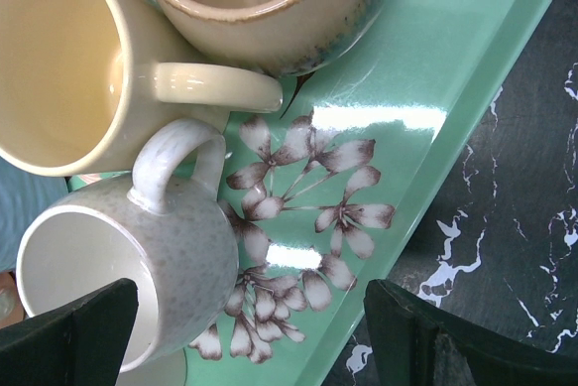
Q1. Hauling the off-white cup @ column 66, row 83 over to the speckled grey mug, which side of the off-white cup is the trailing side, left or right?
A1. left

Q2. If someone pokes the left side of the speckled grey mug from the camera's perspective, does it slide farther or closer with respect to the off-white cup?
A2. farther

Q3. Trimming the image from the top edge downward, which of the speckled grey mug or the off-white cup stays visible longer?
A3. the speckled grey mug

